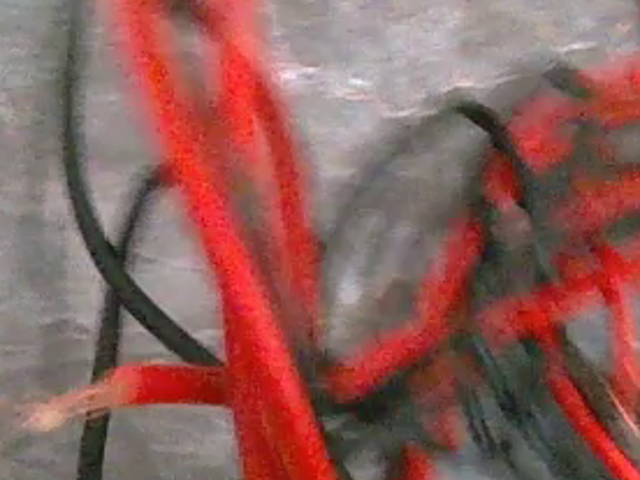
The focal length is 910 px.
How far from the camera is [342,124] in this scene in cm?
16.9

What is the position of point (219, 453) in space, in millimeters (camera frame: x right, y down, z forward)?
(-17, 35, 150)

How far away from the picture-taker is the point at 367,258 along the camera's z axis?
169 mm

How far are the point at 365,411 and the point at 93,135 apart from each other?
63 millimetres

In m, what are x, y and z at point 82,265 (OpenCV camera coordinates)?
(-0.037, 0.004, 0.143)

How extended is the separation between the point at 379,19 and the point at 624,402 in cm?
8.9

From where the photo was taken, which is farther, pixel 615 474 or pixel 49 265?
pixel 615 474

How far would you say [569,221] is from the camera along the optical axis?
0.579ft

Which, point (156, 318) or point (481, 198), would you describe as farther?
point (481, 198)

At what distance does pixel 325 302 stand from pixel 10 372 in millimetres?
55

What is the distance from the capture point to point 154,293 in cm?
14.8

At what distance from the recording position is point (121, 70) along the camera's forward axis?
150 millimetres

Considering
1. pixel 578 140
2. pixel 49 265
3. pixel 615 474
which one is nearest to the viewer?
pixel 49 265

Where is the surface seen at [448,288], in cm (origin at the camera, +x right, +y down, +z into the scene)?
(2.4, 0.9, 17.1)

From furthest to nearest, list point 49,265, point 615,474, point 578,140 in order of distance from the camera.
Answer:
point 578,140 → point 615,474 → point 49,265

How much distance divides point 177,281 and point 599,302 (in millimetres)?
90

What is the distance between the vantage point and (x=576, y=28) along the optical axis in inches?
7.93

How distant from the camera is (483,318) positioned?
0.541 feet

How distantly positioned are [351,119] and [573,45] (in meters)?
0.062

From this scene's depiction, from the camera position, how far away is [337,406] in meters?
0.151

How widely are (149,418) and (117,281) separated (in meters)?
0.022

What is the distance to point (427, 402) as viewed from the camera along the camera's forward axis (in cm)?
15.9
